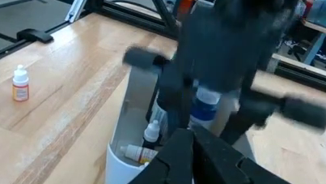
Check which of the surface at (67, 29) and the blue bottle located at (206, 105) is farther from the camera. The surface at (67, 29) is farther.
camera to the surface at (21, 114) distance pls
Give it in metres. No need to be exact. I'd say 0.33 metres.
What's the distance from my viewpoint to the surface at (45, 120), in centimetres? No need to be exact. The camera is 33 centimetres from the surface at (45, 120).
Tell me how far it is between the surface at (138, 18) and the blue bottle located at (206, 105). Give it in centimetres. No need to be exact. Best guess: 47 centimetres.
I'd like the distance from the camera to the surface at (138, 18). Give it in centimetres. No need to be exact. The depth is 70 centimetres.
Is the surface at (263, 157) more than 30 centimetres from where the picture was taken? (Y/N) Y
